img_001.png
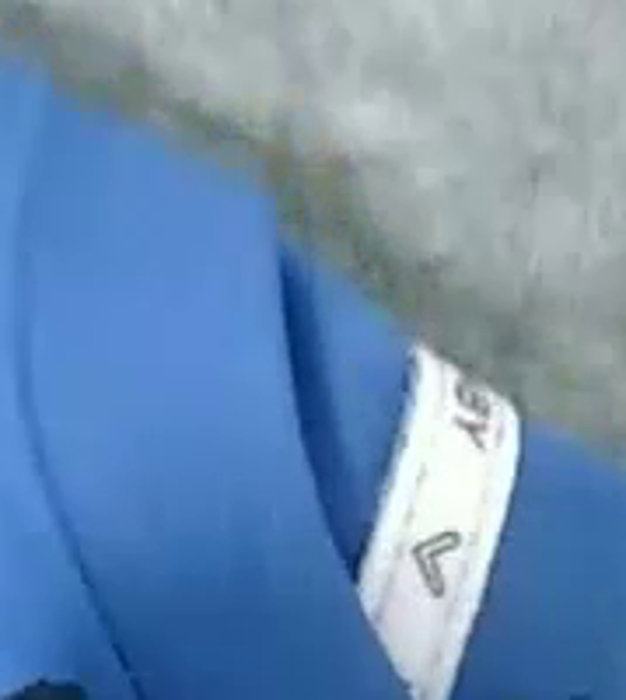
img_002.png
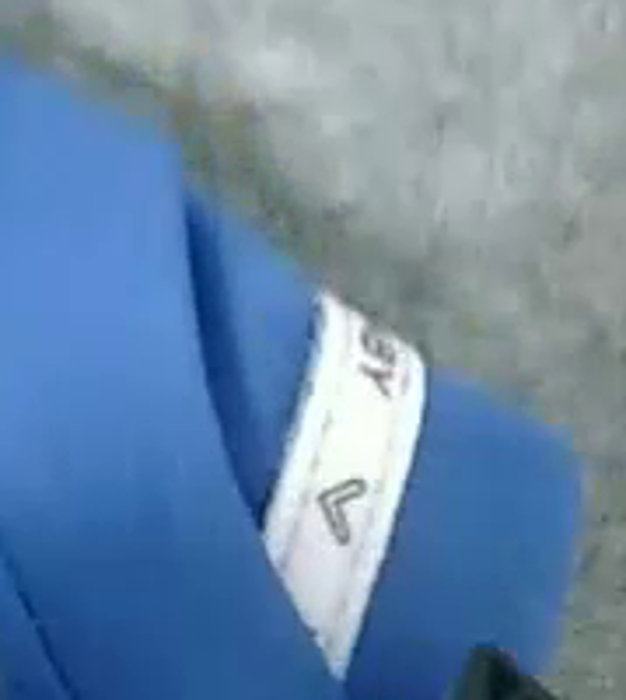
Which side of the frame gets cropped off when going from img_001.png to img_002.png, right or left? left
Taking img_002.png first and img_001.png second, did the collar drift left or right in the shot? right
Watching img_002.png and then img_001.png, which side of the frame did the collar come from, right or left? left
